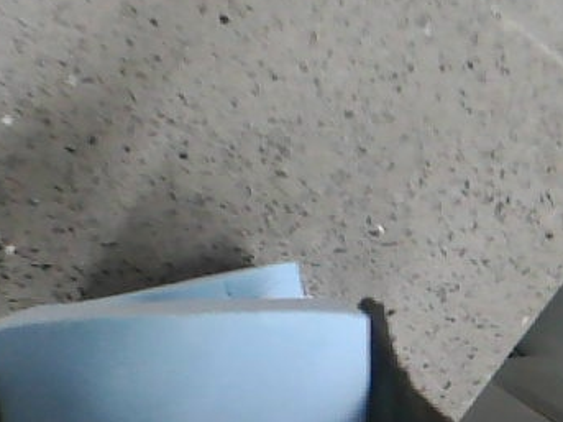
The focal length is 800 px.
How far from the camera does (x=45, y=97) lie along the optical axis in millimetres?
251

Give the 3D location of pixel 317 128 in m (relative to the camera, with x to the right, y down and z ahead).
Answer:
(0.012, -0.027, 0.267)

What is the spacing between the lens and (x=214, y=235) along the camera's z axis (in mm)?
256

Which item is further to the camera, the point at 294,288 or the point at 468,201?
the point at 468,201

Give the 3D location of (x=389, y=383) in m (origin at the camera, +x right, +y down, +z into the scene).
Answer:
(0.014, 0.022, 0.105)

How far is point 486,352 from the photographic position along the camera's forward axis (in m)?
0.269

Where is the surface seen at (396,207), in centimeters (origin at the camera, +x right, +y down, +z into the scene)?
(3.7, -0.1, 26.9)

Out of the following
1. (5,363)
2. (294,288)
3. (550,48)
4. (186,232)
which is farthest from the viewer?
(550,48)

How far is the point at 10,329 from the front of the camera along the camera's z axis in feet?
0.336

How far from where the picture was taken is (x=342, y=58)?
0.888 feet

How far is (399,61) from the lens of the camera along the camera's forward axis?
0.274 m

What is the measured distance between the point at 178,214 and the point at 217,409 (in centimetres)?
15.5

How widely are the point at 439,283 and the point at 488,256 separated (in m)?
0.019

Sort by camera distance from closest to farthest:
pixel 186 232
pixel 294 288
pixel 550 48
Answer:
pixel 294 288, pixel 186 232, pixel 550 48

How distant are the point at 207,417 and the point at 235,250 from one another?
154 millimetres

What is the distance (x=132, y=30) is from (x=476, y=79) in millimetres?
115

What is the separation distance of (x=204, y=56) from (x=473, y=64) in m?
0.090

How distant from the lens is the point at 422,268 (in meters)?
0.268

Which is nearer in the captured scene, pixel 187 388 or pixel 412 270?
pixel 187 388

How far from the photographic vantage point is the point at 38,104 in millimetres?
251

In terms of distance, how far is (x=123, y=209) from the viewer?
25.2cm

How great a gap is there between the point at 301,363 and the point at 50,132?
16.8 cm
